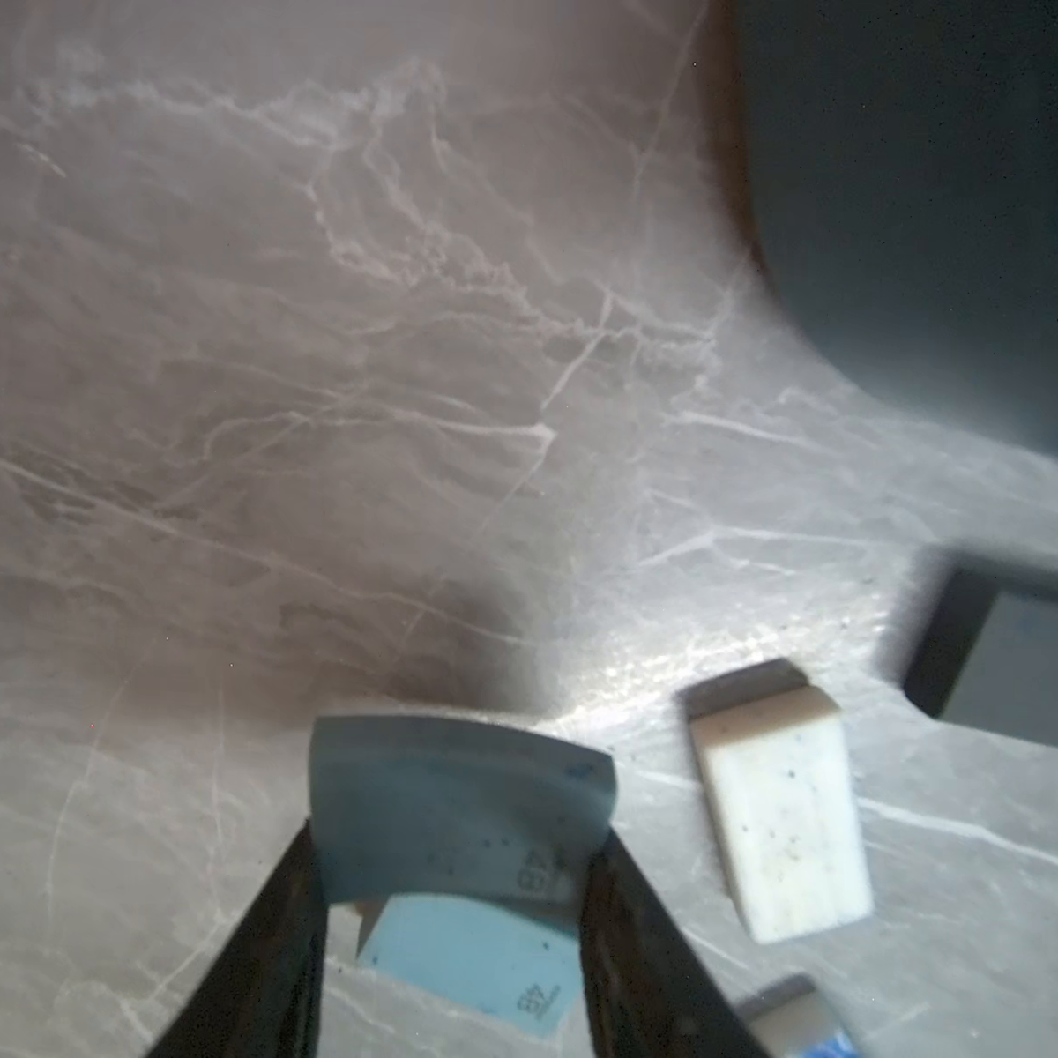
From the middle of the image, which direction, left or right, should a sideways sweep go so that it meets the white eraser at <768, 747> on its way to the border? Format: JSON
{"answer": "right"}
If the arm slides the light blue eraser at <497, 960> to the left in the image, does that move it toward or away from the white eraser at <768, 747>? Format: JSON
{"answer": "away from"}
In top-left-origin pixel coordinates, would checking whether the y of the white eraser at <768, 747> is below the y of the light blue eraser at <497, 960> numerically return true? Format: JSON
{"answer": "yes"}
